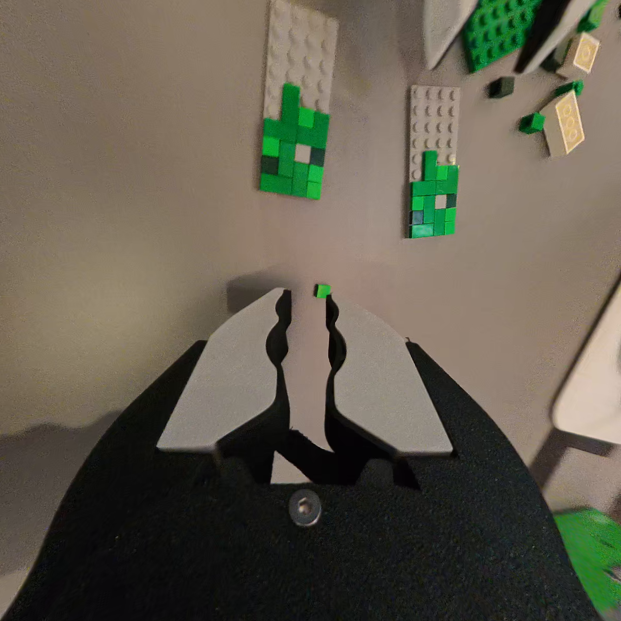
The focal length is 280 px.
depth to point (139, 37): 11.7 cm
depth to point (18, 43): 10.7 cm
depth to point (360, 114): 15.2 cm
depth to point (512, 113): 17.9 cm
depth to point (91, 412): 14.7 cm
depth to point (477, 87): 16.8 cm
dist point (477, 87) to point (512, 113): 3.2 cm
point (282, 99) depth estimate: 13.4 cm
